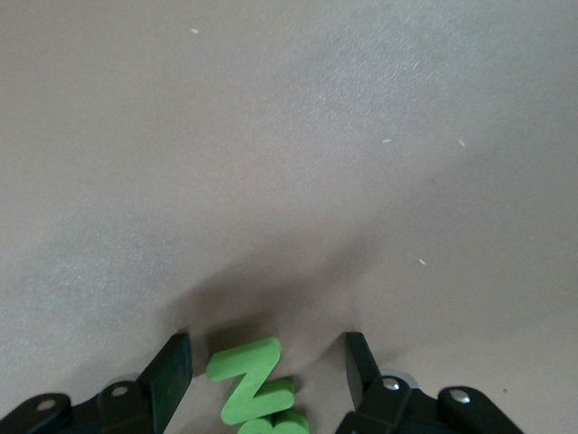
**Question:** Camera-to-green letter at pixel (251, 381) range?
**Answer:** roughly 14 cm

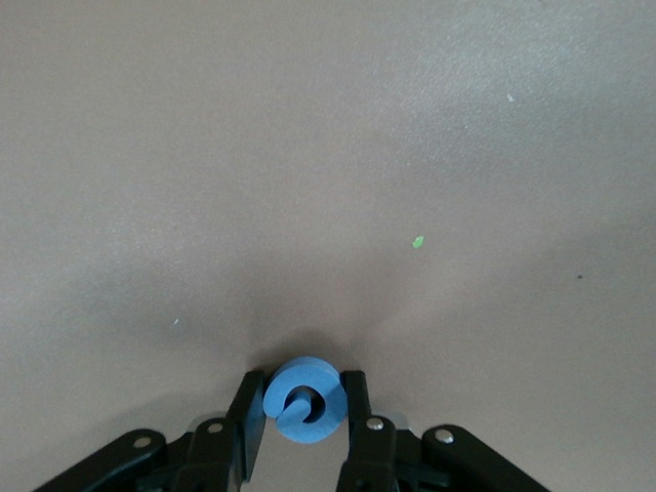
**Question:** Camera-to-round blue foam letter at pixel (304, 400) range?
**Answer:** roughly 15 cm

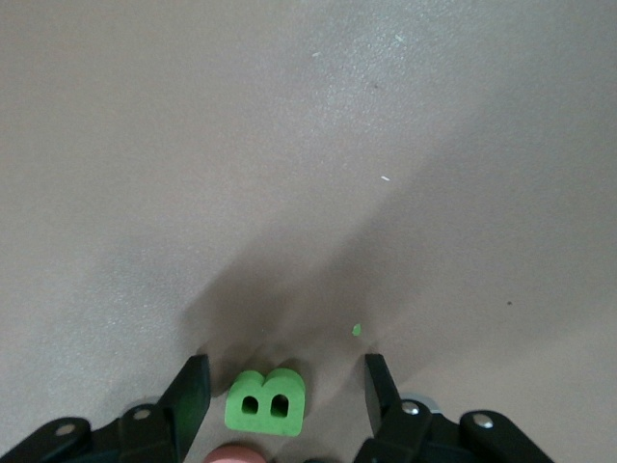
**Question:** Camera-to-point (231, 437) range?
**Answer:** roughly 16 cm

